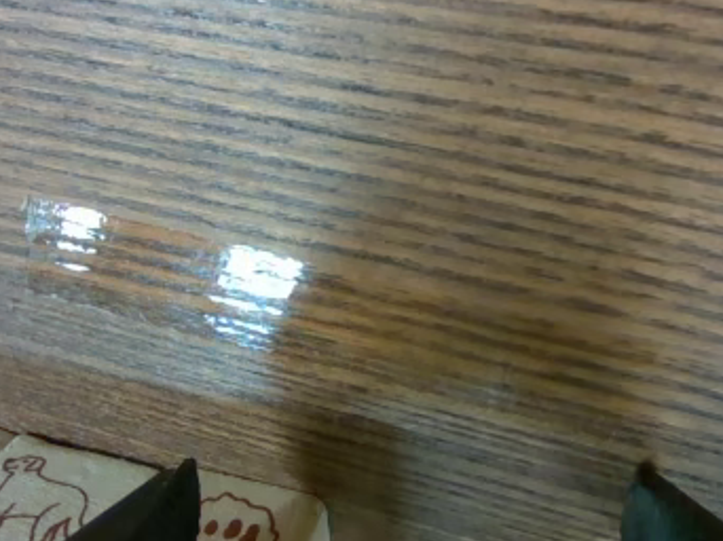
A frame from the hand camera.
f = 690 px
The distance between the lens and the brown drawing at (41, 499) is 0.11 m.
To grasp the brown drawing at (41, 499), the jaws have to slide left.
